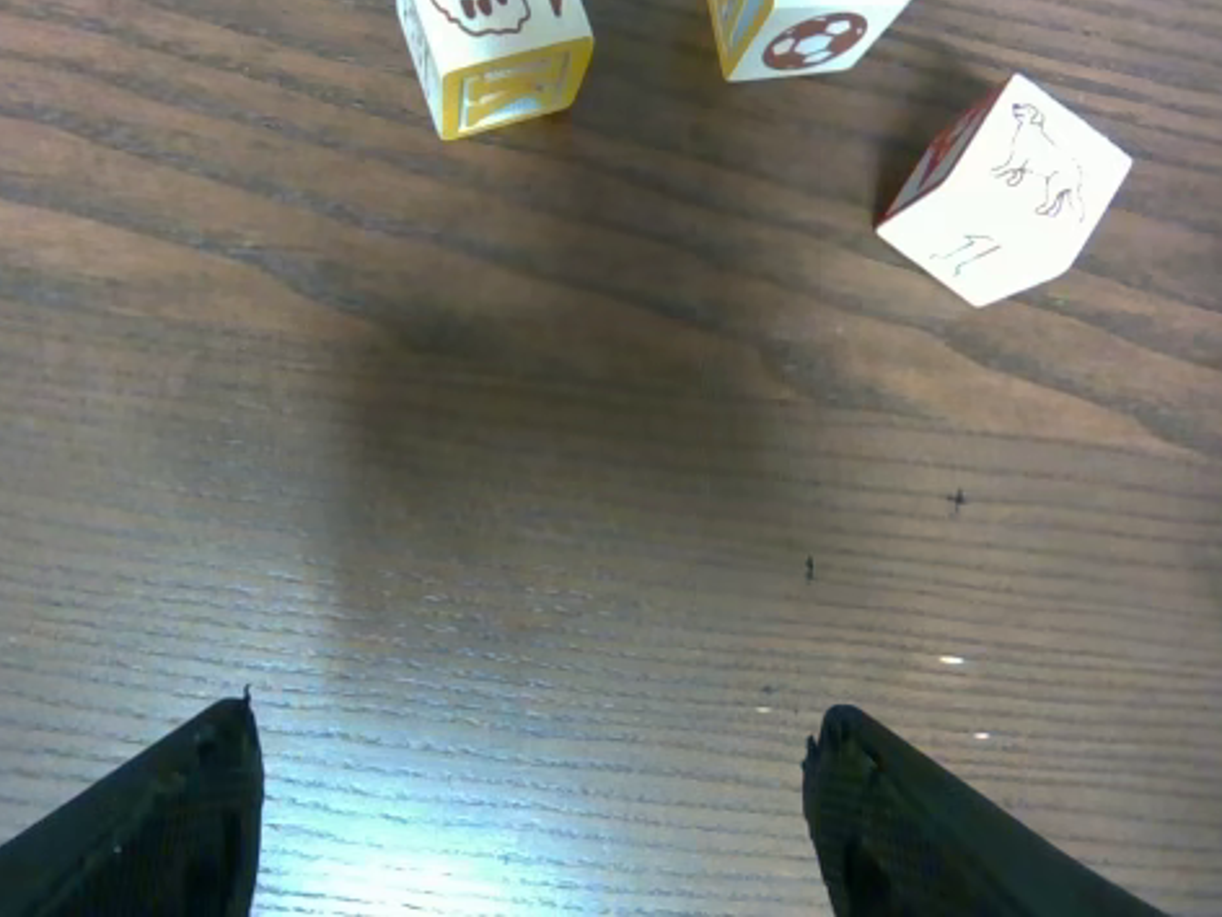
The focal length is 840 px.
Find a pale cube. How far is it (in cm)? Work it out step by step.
Pixel: (793, 27)
Endpoints: (715, 32), (881, 32)
Size in the image = 881 - 715 = 166 px
Real size ≈ 3.4 cm
Distance from the camera = focal length · real size / size in the image = 840 · 3.4 / 166 = 17.2 cm
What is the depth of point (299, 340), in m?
0.173
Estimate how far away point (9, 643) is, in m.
0.162
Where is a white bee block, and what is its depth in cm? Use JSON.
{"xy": [1005, 195], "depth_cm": 16.2}
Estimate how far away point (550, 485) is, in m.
0.177
